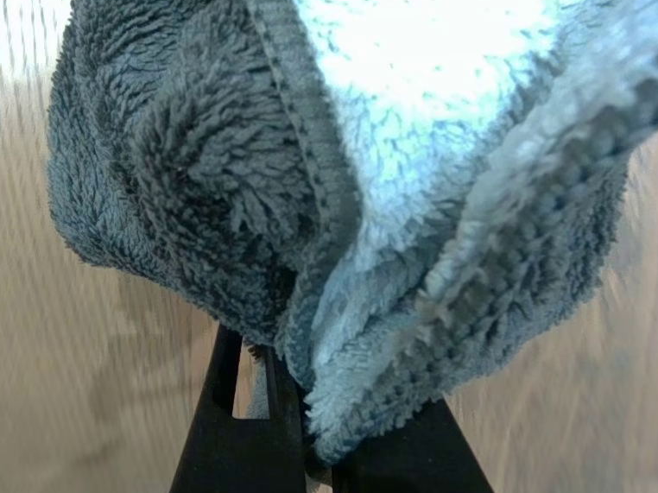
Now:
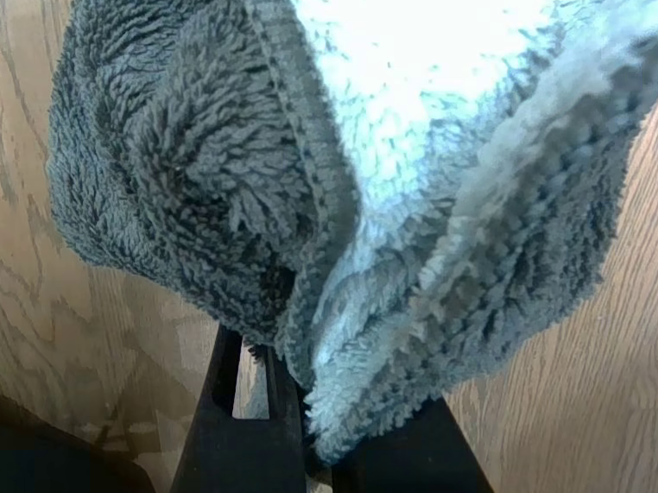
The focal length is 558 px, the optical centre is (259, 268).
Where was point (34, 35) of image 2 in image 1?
out of view
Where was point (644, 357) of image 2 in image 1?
out of view
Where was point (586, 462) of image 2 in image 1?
out of view
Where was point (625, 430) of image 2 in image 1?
out of view
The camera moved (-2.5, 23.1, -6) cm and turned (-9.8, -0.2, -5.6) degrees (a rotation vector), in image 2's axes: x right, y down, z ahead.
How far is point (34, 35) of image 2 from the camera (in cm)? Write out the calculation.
Same point in image 1: out of view, so can't triangulate
Depth ≈ 40.1 cm
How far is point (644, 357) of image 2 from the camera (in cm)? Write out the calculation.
Same point in image 1: out of view, so can't triangulate
Depth ≈ 51.3 cm
